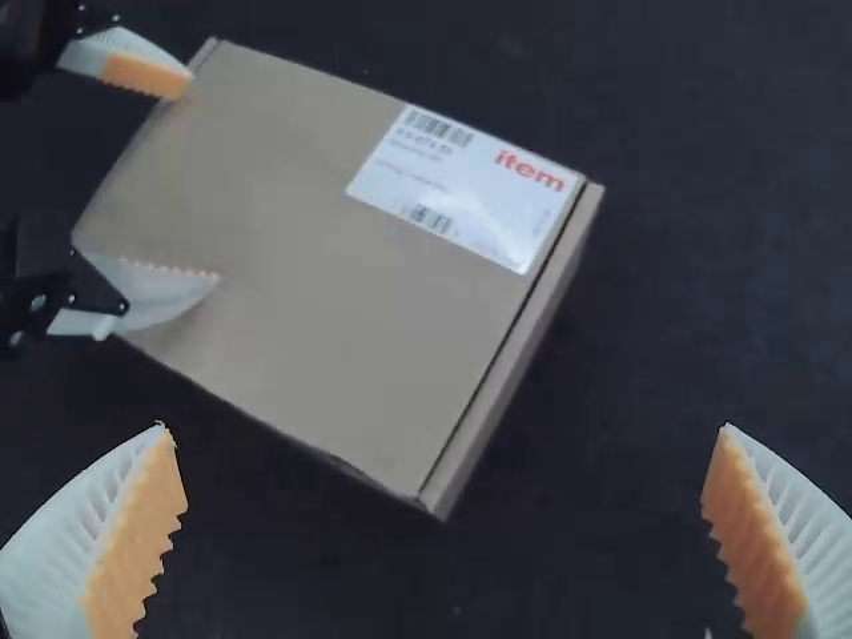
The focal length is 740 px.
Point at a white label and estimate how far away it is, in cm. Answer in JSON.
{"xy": [459, 187], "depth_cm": 24.3}
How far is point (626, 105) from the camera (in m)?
0.36
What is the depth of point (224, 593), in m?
0.30
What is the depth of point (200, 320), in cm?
23.5
